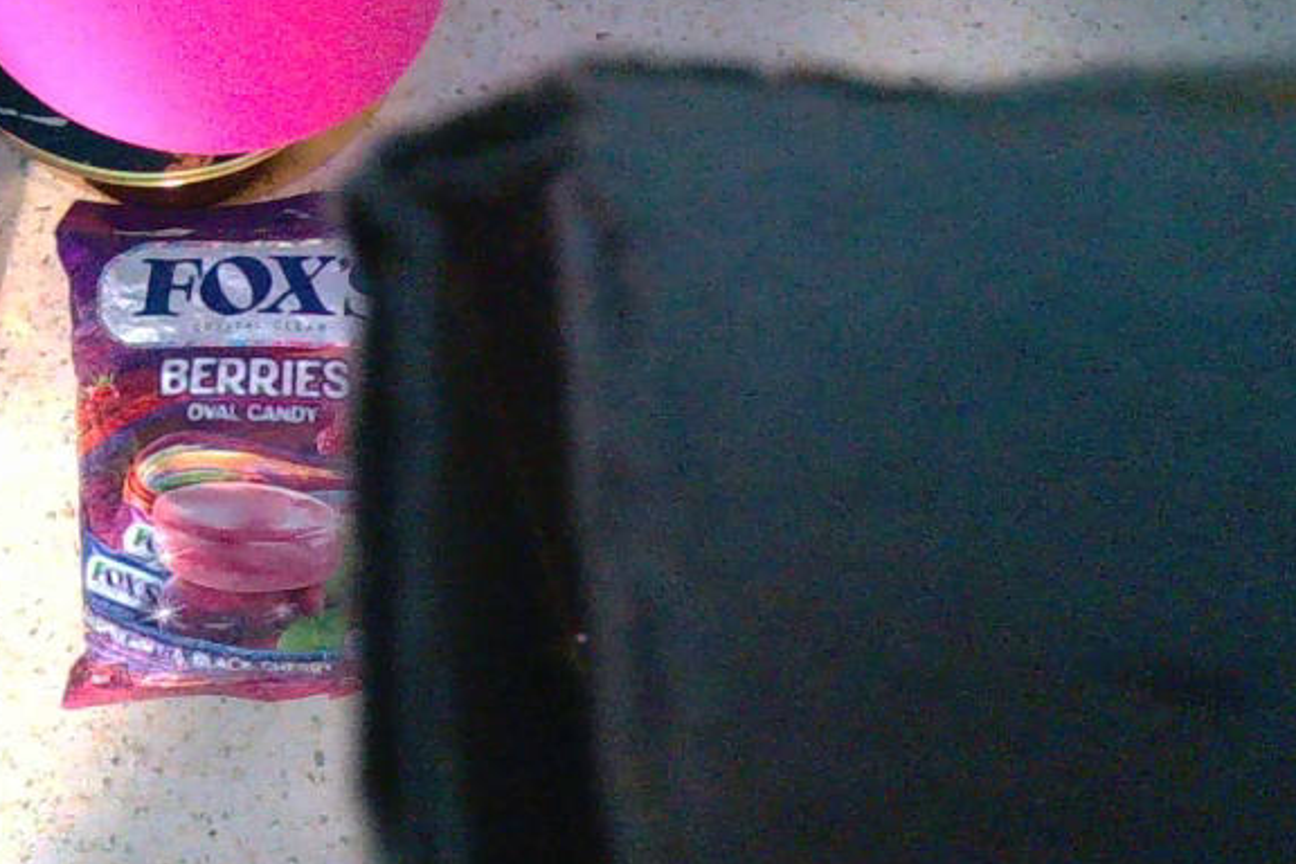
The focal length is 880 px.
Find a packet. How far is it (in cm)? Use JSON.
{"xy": [221, 313], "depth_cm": 25.1}
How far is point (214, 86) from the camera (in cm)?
13.3
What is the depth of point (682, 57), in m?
0.30
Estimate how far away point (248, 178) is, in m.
0.28
